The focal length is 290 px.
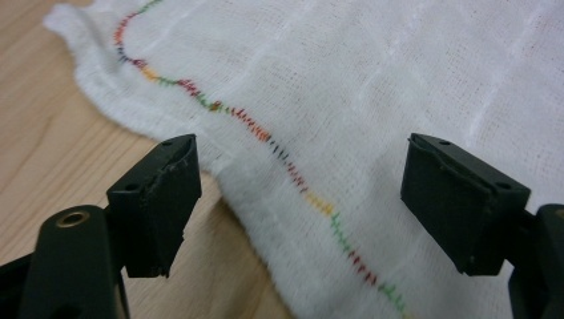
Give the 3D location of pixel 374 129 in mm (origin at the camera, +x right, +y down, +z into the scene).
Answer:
(33, -11, 102)

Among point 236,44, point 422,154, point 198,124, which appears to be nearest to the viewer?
point 422,154

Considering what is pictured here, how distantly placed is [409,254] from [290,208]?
3.9 cm

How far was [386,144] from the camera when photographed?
100 mm

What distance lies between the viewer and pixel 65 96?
13.7 cm

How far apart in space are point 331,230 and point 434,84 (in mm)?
71

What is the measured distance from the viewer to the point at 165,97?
12.0 centimetres

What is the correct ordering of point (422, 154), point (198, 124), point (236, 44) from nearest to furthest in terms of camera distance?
point (422, 154) < point (198, 124) < point (236, 44)

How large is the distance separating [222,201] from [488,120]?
10.0cm

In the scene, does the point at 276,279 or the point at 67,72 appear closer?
the point at 276,279

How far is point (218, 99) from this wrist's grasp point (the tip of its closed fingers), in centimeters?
4.3

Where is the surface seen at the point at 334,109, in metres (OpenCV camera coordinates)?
(0.019, -0.018, 0.105)

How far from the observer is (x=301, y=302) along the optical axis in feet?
0.27

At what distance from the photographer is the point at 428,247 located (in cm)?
8.8

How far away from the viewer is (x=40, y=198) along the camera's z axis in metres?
0.12

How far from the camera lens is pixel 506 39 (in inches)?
5.36

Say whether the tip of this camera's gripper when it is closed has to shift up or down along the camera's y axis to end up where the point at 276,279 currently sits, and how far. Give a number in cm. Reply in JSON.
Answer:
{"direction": "down", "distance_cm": 3.5}

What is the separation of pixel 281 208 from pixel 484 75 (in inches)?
4.31

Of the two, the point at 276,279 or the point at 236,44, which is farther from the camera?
the point at 236,44

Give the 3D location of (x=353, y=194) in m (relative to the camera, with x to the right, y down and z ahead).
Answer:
(0.023, 0.011, 0.093)

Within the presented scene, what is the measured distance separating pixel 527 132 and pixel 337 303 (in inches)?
3.64

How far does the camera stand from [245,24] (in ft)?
0.48

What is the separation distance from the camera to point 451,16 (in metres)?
0.14

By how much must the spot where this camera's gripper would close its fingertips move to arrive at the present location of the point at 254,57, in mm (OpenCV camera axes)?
(-22, -47, 15)

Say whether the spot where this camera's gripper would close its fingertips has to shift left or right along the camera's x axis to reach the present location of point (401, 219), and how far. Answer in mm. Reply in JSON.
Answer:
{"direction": "right", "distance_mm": 27}

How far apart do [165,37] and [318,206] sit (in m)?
0.12
